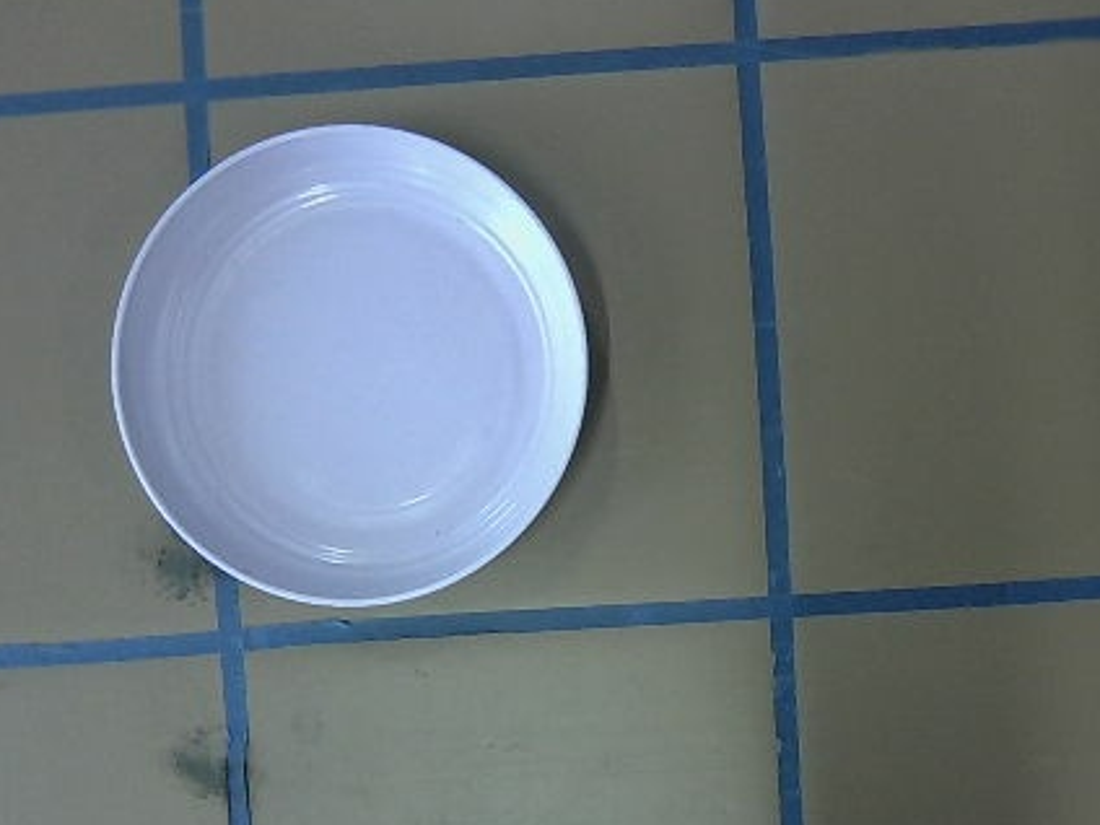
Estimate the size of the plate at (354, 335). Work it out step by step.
Physical size ≈ 20.0 cm
Edge pixels: (348, 125), (348, 605)
Size in pixels = 605 - 125 = 480 px
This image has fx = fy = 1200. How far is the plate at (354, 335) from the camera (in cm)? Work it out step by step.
Distance from the camera = focal length × physical size / size in pixels = 1200 × 20.0 / 480 = 50.0 cm
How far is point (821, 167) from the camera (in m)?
0.515
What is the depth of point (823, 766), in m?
0.519
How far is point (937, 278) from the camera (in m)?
0.514
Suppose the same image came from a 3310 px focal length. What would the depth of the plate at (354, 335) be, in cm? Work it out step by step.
Distance from the camera = focal length × physical size / size in pixels = 3310 × 20.0 / 480 = 137.9 cm
